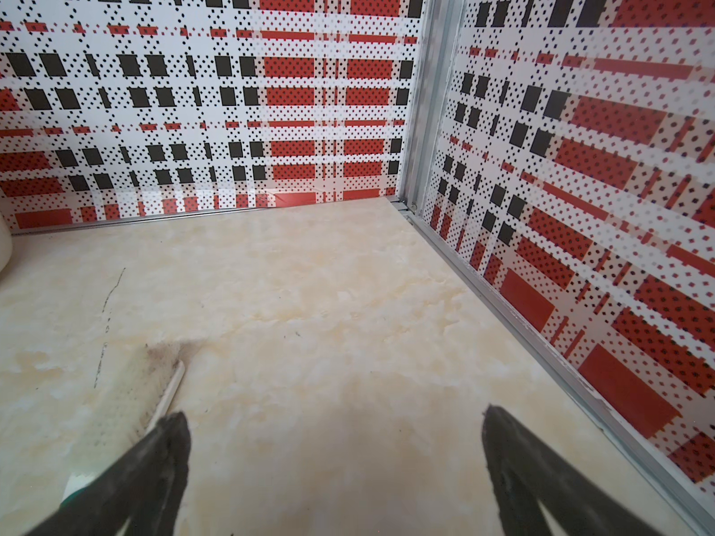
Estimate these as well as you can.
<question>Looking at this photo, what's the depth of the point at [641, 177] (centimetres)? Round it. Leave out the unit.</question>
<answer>25</answer>
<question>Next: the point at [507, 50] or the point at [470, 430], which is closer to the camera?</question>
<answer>point at [470, 430]</answer>
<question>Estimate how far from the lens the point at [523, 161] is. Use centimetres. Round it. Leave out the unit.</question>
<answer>35</answer>
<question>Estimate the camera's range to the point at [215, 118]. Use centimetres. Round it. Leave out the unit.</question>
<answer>41</answer>
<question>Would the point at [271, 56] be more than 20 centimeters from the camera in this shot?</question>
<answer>yes</answer>
